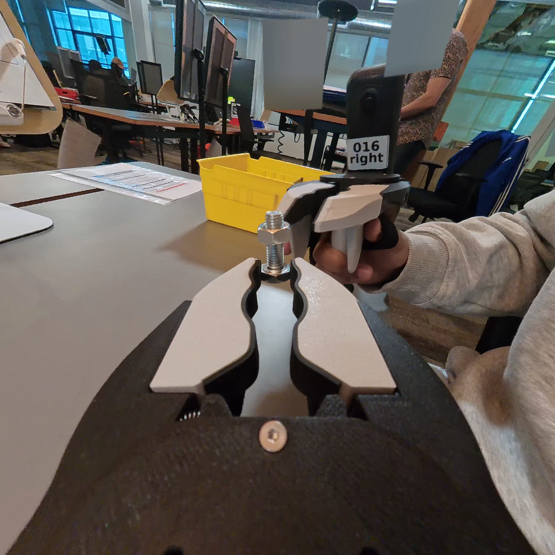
What distance is the spot at (x=53, y=287) from the camera at? Measure in cm. Format: JSON
=> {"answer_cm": 24.0}
Let me know the depth of the spot at (x=142, y=108). Measure in cm. Format: JSON
=> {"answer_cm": 350.7}
depth of the spot at (x=143, y=63) relative to the spot at (x=205, y=356), how much more
Measure in cm. Format: JSON
=> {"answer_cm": 262.6}
